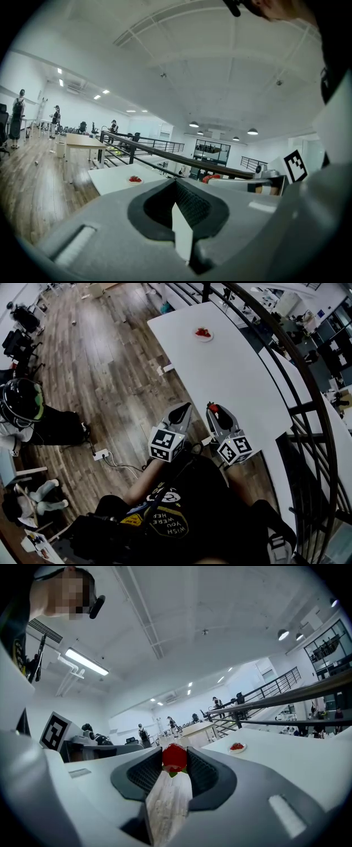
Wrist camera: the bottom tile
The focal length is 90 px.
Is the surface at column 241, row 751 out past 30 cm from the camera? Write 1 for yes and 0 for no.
1
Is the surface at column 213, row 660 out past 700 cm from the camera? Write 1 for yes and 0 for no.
0
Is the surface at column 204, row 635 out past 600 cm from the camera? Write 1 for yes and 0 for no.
0
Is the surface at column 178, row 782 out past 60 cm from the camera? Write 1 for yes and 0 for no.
1
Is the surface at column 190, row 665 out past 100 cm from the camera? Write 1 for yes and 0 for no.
1
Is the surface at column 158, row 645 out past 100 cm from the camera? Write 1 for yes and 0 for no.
1
